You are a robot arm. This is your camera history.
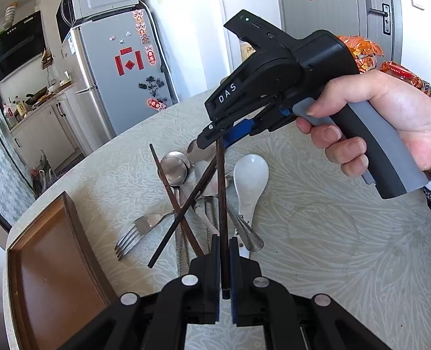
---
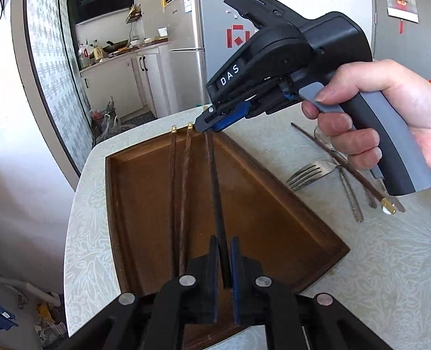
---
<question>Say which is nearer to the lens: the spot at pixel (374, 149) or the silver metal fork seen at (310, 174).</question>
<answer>the spot at pixel (374, 149)</answer>
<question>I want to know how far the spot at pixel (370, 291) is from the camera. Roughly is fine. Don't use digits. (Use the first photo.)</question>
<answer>one hundred twelve millimetres</answer>
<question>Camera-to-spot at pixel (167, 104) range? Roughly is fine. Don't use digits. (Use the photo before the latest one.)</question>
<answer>one thousand two millimetres</answer>
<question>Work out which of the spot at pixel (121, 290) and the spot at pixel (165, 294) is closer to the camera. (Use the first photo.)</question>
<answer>the spot at pixel (165, 294)</answer>
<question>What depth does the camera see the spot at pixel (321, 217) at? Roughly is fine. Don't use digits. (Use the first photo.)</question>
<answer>one hundred eighty-four millimetres</answer>
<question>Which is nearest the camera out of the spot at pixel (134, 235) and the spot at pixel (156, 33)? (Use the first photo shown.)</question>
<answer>the spot at pixel (134, 235)</answer>
